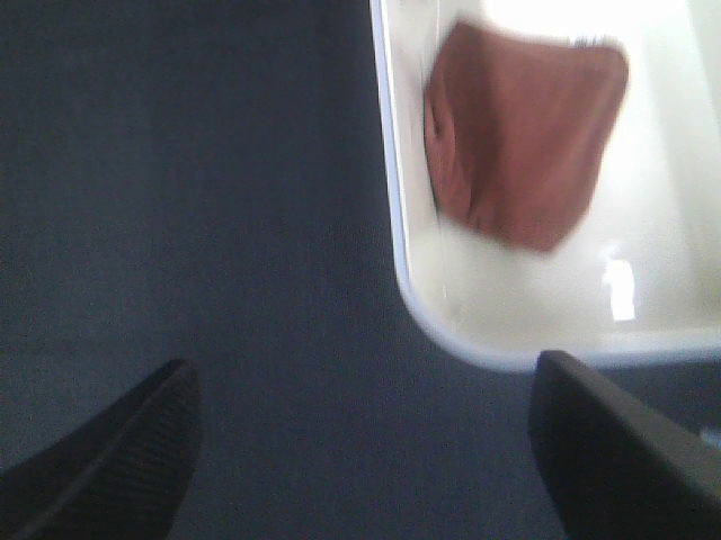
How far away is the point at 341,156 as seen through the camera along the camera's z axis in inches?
18.75

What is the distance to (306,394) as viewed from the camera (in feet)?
1.456

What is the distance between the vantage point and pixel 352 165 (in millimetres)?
473

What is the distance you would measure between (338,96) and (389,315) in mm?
195

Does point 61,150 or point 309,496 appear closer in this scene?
point 309,496

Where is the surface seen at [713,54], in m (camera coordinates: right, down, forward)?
(0.275, -0.153, 0.443)

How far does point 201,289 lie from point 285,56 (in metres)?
0.218

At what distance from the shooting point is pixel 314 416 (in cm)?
43.9

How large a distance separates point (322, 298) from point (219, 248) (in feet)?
0.333

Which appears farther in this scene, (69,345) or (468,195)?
(69,345)

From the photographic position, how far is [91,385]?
476mm

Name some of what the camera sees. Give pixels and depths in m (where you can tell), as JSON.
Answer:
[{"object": "folded brown towel", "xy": [522, 149], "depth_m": 0.443}, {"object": "white basket", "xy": [419, 296]}]

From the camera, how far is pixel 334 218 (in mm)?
467

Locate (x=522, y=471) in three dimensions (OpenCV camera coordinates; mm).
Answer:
(116, 159, 407)

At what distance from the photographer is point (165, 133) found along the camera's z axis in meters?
0.509

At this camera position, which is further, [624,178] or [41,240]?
[41,240]

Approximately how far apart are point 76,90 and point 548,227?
44.2 centimetres

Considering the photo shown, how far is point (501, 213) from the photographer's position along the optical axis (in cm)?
43.2
